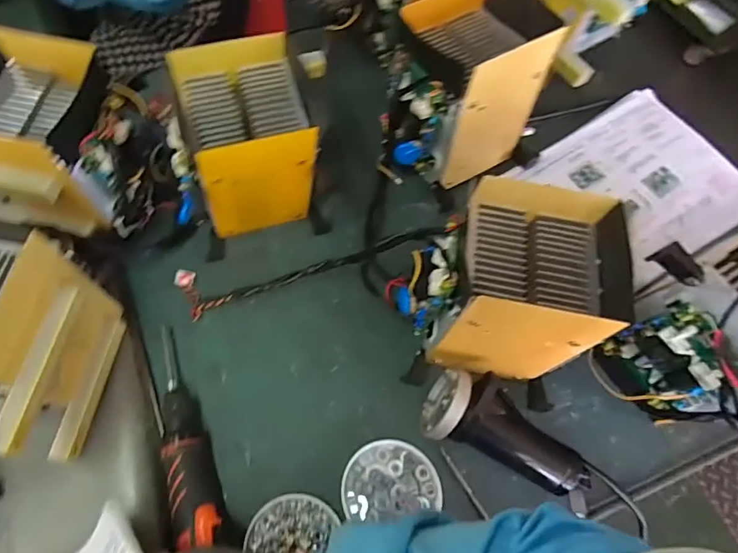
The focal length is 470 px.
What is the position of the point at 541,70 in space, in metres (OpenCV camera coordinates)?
(0.187, -0.229, 0.549)

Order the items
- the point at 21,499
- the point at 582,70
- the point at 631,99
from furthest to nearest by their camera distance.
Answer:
the point at 631,99, the point at 582,70, the point at 21,499

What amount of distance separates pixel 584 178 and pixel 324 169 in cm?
35.9

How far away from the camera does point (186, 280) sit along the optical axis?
0.542m

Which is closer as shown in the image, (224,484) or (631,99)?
(224,484)

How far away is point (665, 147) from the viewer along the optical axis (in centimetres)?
73.2

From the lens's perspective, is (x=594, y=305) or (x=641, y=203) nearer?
(x=594, y=305)

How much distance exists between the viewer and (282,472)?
1.581ft

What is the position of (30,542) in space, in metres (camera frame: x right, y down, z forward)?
(-0.328, 0.258, 0.421)

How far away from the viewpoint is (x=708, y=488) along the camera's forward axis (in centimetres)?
132.7

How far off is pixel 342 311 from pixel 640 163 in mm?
477

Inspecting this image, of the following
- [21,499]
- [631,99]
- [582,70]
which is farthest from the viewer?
[631,99]

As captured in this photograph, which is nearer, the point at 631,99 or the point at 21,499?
the point at 21,499

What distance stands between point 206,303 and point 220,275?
0.044m

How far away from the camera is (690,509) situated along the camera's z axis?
129.9cm

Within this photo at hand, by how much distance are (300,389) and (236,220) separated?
0.708 feet

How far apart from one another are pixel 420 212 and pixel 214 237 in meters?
0.272

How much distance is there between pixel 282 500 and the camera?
463 millimetres

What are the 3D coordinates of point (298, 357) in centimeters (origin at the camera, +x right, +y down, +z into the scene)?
(-8.3, 9.3, 53.5)

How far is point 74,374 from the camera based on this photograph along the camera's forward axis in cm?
44.1

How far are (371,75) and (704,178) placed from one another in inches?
19.23

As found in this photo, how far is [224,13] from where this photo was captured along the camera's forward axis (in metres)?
0.960

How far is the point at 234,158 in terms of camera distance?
0.448 metres
